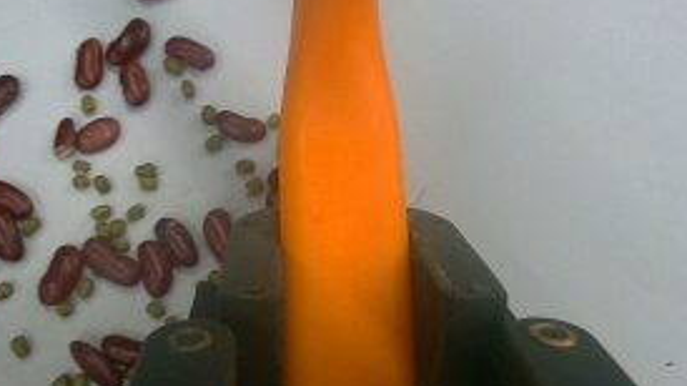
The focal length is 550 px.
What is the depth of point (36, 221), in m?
0.147
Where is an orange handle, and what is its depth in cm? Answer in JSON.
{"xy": [344, 236], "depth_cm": 8.2}
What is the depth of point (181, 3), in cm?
16.6
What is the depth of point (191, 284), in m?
0.150
